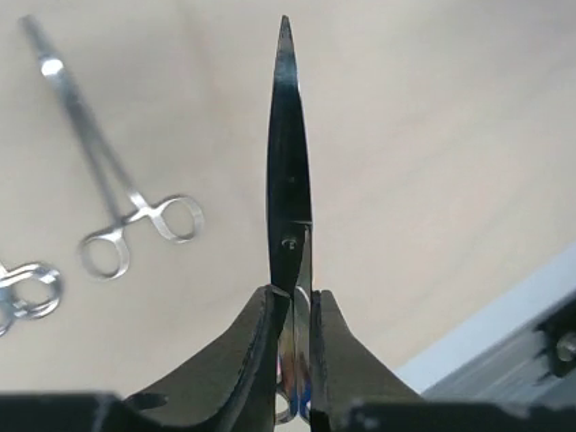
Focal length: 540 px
Q1. What is the depth value of the point at (260, 211) (m)?
A1. 0.336 meters

Q2. Checking: how far is the point at (38, 229) from my camera right now (m)?
A2. 0.292 meters

Q3. Less than 0.21 meters from the camera: is that where the point at (437, 216) is? Write 1 for yes and 0 for no.
A3. 0

Q4. what depth is the point at (45, 171) at
Give it in m.
A4. 0.286 meters

Q5. How far is the point at (441, 201) located from the point at (38, 229) (m)?
A5. 0.264 meters

